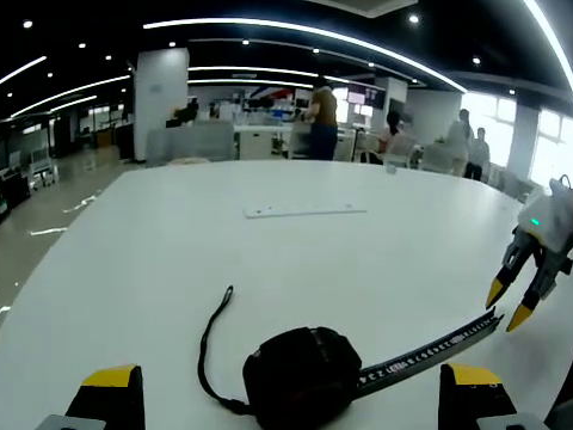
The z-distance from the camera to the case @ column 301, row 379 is 0.129 metres.
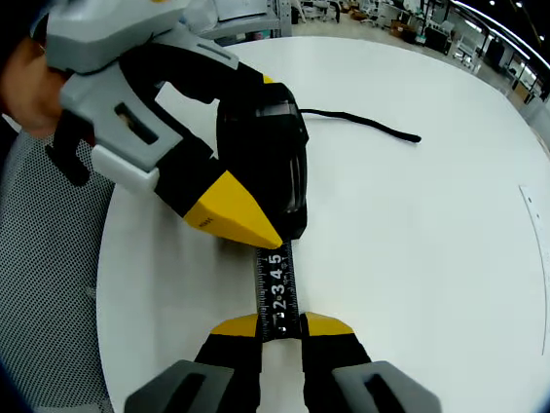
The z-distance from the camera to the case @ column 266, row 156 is 0.093 metres.
